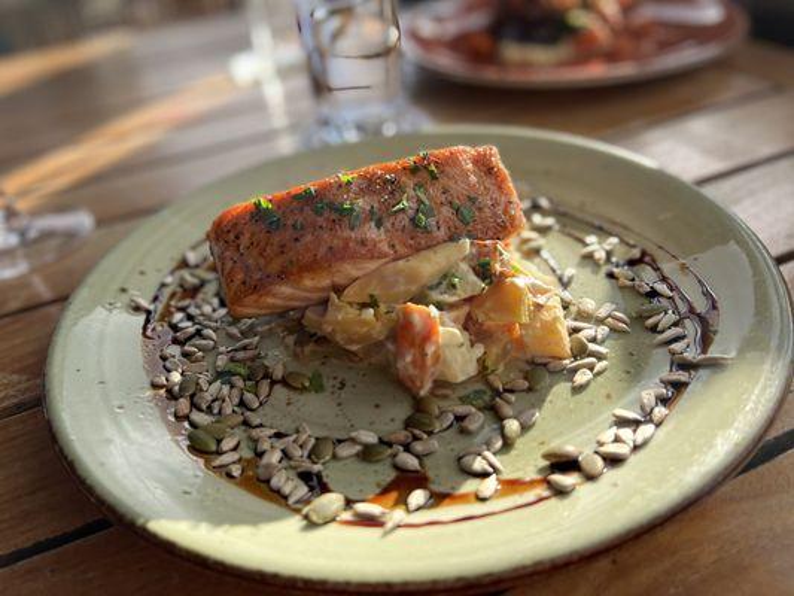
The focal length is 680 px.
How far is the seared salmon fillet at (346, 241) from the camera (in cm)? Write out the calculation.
Edges: (216, 271), (513, 184)
True size ≈ 13.0 cm
Apparent size = sqrt((513 - 216)^2 + (271 - 184)^2) = 309 px
Depth = focal length * true size / apparent size = 680 * 13.0 / 309 = 28.6 cm
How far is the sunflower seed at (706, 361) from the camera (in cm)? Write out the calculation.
Edges: (672, 359), (730, 361)
True size ≈ 2.1 cm
Apparent size = sqrt((730 - 672)^2 + (361 - 359)^2) = 58 px
Depth = focal length * true size / apparent size = 680 * 2.1 / 58 = 24.6 cm
